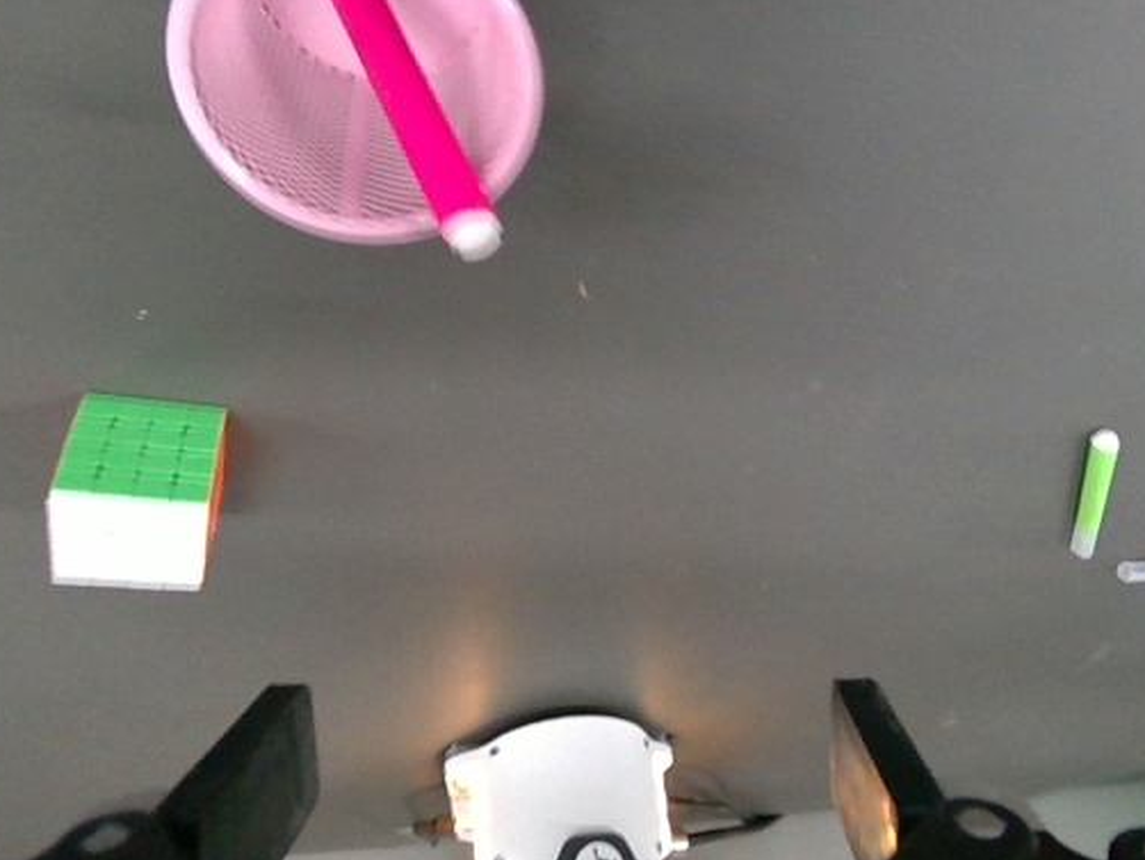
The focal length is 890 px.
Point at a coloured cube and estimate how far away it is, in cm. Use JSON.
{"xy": [135, 491], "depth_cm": 37.0}
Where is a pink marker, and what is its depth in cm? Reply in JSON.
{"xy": [450, 183], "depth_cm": 23.7}
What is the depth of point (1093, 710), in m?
0.877
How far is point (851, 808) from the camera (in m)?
0.135
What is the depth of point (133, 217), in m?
0.343
